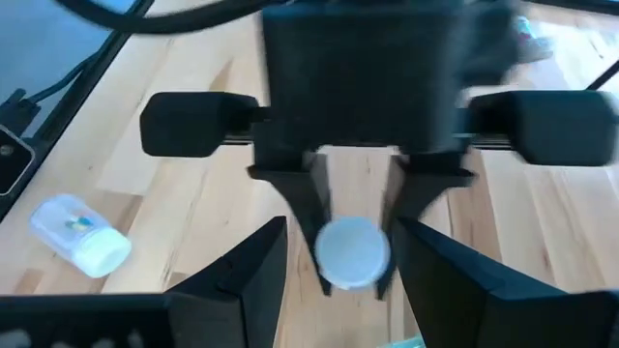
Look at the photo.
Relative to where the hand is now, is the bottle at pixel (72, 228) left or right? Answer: Left.
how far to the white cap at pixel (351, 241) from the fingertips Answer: 25 mm.
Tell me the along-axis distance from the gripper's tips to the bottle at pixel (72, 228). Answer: 92 mm.
